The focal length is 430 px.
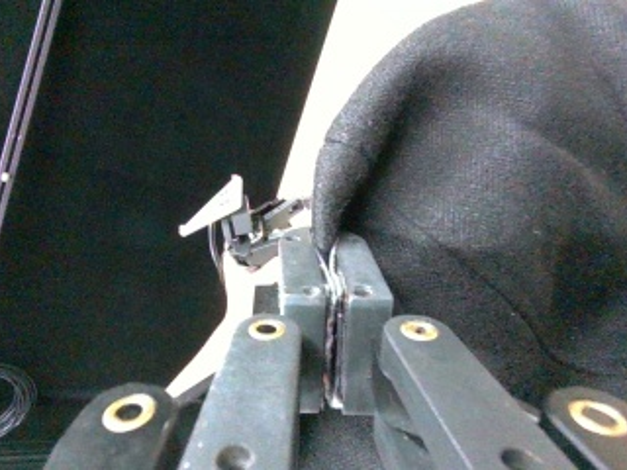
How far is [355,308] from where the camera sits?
0.082 m

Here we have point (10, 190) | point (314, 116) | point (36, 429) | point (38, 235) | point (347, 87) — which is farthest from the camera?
point (36, 429)

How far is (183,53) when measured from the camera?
3.971 ft

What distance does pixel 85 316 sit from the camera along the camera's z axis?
128.9cm

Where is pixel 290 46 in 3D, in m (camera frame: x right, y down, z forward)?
(-0.073, -0.604, 1.355)

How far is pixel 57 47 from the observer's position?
1.056 meters

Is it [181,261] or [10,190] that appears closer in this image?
[10,190]

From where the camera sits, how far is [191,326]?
1468 mm

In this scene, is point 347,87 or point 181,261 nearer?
point 347,87

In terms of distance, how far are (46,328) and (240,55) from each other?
1.027 metres

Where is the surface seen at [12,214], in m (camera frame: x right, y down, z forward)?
(-0.831, -0.057, 1.112)

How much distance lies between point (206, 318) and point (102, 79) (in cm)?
83.3

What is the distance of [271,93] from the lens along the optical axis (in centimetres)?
136.6

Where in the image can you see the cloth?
(502, 177)

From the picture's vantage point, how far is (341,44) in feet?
2.180

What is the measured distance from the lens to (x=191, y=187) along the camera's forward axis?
1.331m

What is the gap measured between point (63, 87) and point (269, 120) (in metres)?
0.603

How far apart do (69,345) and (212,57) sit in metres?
1.002
